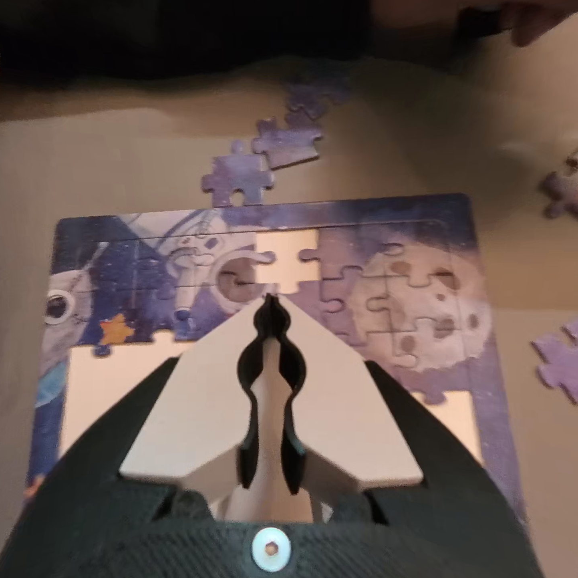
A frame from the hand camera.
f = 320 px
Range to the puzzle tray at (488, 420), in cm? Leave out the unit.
13.9

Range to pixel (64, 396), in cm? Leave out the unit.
14.6

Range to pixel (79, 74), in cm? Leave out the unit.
20.7

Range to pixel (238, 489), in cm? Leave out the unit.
13.1

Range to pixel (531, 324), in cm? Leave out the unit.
15.3

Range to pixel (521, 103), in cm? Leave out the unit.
19.1

